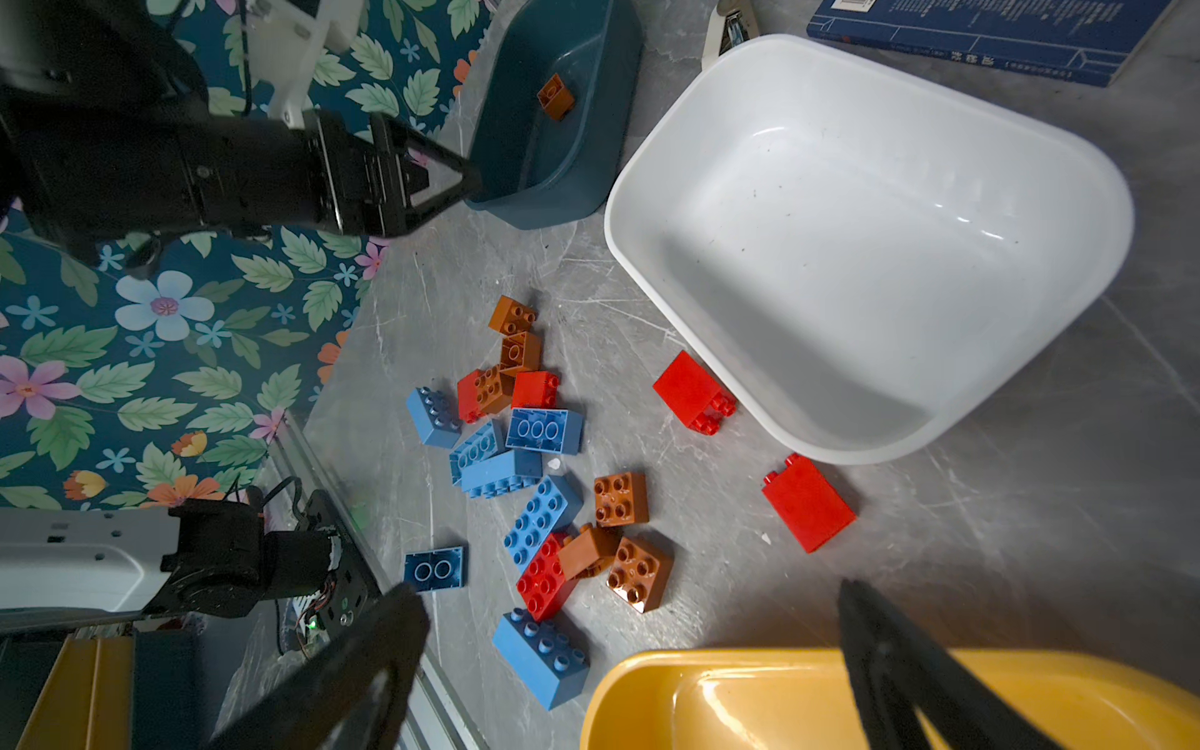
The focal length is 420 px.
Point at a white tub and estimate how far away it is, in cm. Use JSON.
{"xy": [845, 226], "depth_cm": 26.9}
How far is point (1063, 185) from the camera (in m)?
0.175
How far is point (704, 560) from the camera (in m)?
0.263
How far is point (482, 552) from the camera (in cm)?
36.9
